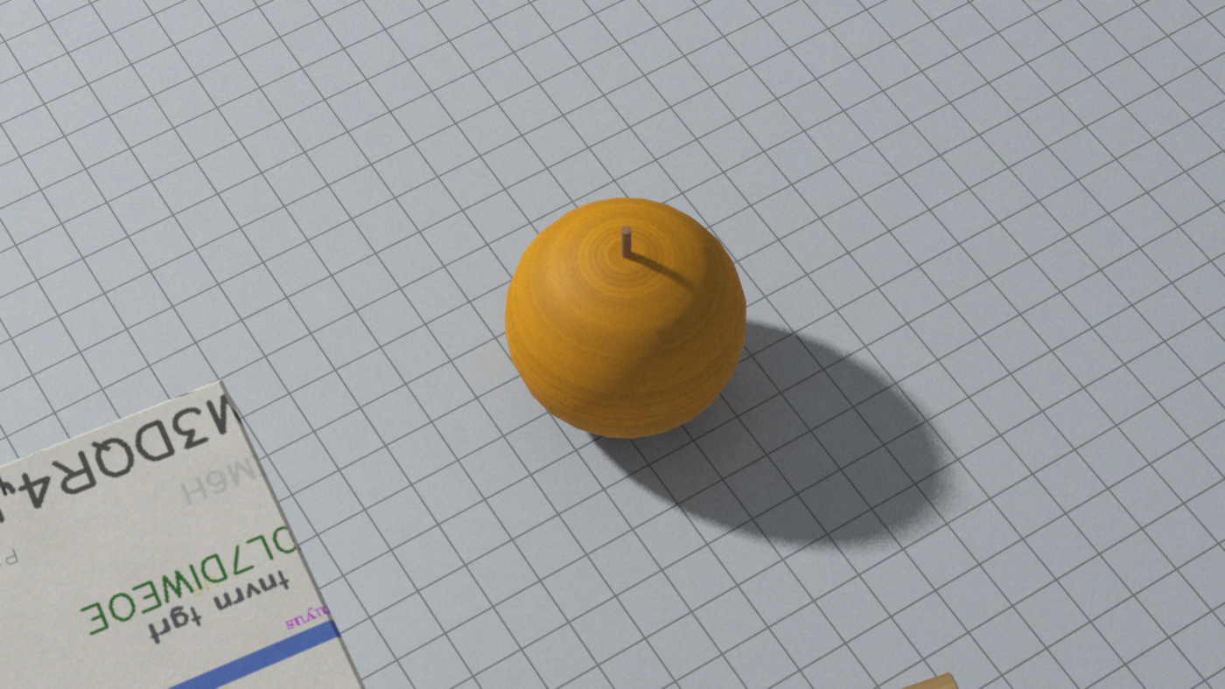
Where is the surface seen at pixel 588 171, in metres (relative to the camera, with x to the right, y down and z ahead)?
(-0.007, -0.049, 0.666)

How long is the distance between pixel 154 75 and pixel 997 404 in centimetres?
26.0

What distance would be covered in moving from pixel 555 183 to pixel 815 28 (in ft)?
0.310

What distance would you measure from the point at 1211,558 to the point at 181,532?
303 mm

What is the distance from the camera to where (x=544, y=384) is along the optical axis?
1.929 ft

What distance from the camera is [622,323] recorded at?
57.5 cm

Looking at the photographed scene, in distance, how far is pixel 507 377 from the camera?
62.9 centimetres

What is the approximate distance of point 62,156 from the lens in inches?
26.32

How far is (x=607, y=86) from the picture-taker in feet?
2.239

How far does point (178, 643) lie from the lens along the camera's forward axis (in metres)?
0.385

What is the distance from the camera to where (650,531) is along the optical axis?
603 mm

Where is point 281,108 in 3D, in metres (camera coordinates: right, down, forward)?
(-0.095, -0.068, 0.678)

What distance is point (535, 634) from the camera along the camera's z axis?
58.8cm

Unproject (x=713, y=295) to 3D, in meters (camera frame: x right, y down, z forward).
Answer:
(0.025, -0.012, 0.584)

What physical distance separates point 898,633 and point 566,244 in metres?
0.127

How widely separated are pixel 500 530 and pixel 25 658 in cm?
23.0

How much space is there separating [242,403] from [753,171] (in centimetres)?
15.7

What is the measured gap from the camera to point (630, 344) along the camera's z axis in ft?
1.886
